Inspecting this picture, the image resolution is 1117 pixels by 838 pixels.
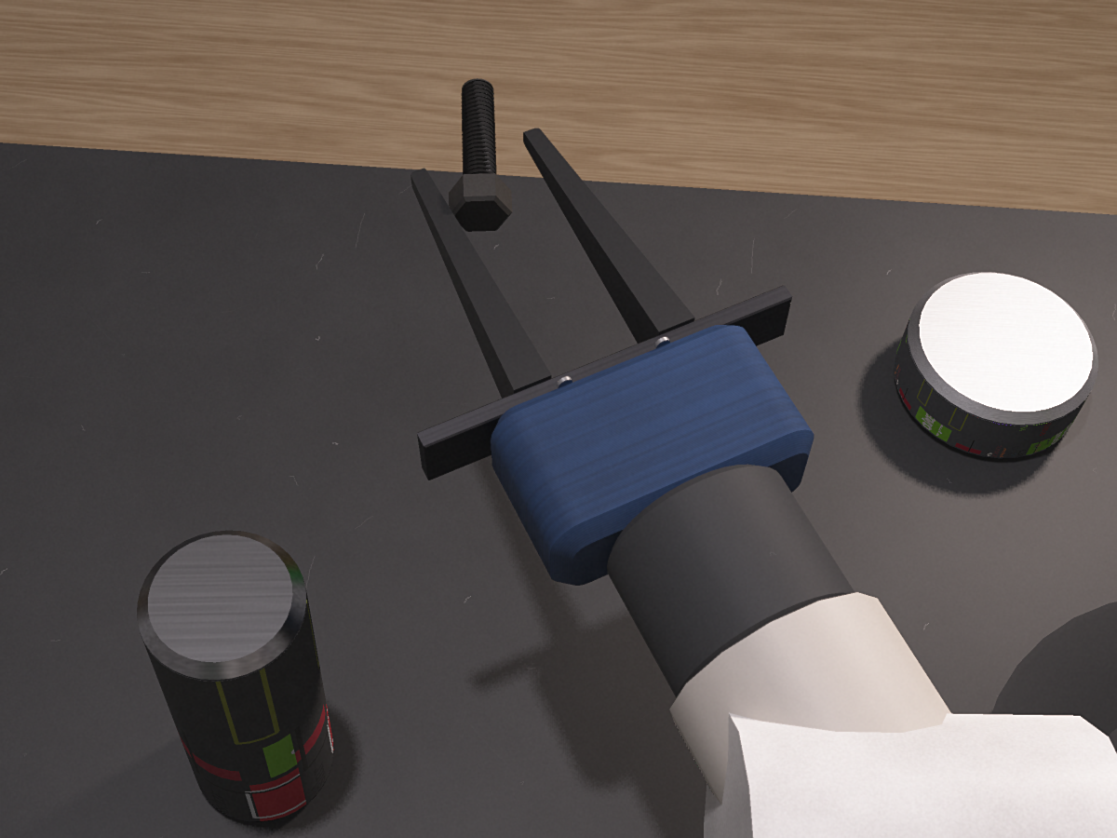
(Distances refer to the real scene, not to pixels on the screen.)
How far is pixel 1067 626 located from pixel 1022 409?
0.097 m

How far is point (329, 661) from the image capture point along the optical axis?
2.045ft

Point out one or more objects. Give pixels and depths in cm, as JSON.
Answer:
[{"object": "bolt", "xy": [479, 179], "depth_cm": 52.5}]

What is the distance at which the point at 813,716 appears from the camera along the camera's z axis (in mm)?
402

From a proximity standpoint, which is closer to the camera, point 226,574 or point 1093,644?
point 226,574

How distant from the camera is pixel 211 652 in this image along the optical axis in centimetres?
47.8

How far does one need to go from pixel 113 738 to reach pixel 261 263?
0.242 m

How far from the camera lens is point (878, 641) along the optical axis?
1.374 feet

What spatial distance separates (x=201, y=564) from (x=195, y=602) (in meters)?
0.014

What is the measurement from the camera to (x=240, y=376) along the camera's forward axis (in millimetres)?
699

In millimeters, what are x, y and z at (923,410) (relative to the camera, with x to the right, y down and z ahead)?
(163, -4, 691)

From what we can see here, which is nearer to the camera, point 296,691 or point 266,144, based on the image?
point 296,691

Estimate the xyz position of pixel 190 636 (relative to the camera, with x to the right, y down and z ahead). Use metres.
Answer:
(-0.114, 0.067, 0.480)

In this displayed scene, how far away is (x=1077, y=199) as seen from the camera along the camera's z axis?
1660mm

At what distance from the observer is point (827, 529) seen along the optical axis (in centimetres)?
67.0

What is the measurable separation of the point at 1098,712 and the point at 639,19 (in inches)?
51.37

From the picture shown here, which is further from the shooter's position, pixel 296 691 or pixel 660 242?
pixel 660 242

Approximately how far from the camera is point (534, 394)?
1.572ft
